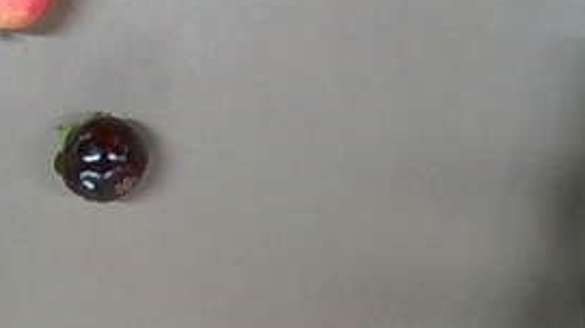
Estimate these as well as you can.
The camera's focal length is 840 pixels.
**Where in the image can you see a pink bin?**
I can't find the pink bin in this picture.

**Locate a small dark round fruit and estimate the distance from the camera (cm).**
(102,158), 57.0cm

